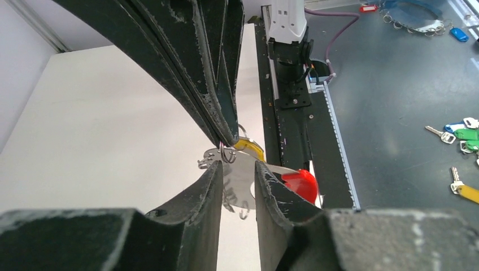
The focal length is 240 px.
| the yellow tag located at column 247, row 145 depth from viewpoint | 154 millimeters. |
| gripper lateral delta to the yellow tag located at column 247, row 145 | Right: 6 millimeters. |
